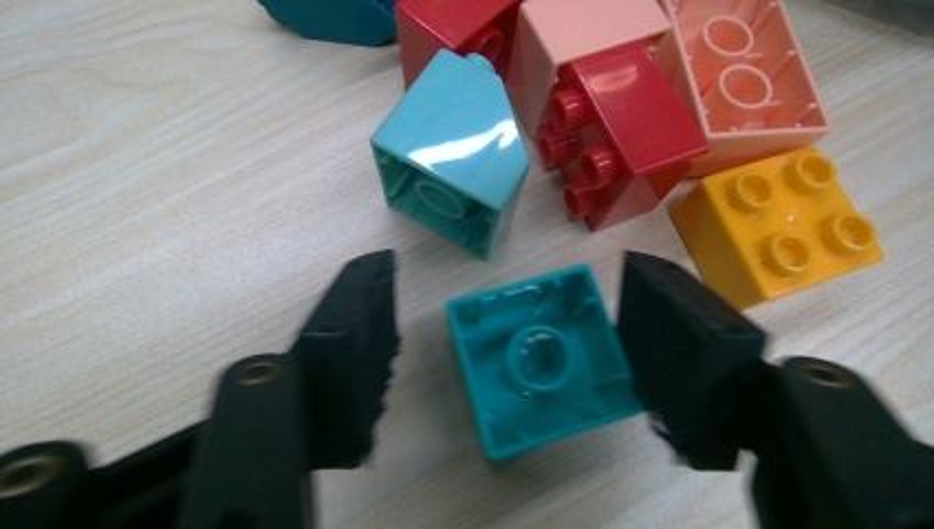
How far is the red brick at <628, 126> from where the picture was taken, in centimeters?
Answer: Its depth is about 10.4 centimeters.
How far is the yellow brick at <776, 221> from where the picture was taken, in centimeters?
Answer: Its depth is about 11.1 centimeters.
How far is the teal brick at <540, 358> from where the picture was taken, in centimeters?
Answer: Its depth is about 10.5 centimeters.
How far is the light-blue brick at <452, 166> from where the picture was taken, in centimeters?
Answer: Its depth is about 9.9 centimeters.
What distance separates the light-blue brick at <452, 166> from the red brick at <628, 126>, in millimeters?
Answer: Just about 40 millimeters.
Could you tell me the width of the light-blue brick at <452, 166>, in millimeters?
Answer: Approximately 32 millimeters.
